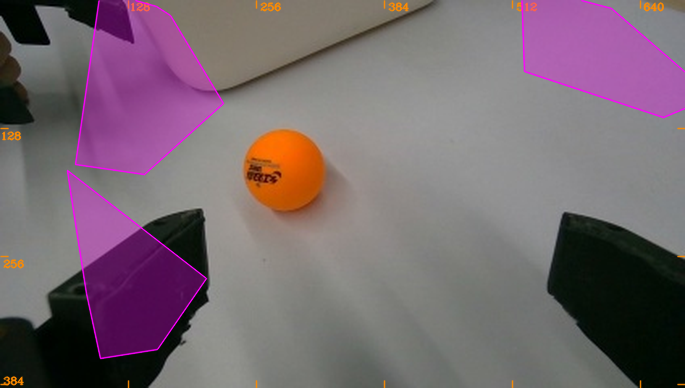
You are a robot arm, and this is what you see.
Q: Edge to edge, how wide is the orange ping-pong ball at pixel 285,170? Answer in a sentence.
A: In reality, the orange ping-pong ball at pixel 285,170 is 3.8 centimeters wide.
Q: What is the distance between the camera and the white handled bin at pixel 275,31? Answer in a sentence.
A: The white handled bin at pixel 275,31 sits 23.7 centimeters from the camera.
